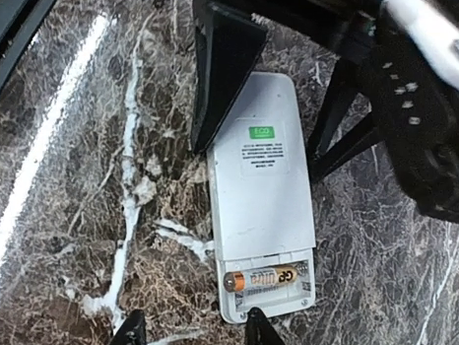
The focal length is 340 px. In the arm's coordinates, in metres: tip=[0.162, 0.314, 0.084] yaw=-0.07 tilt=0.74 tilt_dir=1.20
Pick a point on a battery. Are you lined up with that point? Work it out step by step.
Battery: pixel (273, 276)
Going straight down, the gripper lands at: (157, 287)
Error right in the picture ≈ 0.057 m
Error up in the picture ≈ 0.005 m
Picture right, in the arm's axes = (cos(yaw), sin(yaw)) = (cos(-0.07), sin(-0.07)) = (0.998, -0.070)
Picture up, in the arm's axes = (-sin(yaw), cos(yaw)) = (0.070, 0.998)
Move = error right × picture right + error up × picture up = 0.057 × (0.998, -0.070) + 0.005 × (0.070, 0.998) = (0.057, 0.001) m
Goal = tip + move = (0.162, 0.314) + (0.057, 0.001) = (0.219, 0.315) m
Length of the move = √(0.057² + 0.001²) = 0.057 m
Lined up (within 0.02 m)? 0.057 ≥ 0.02, so no
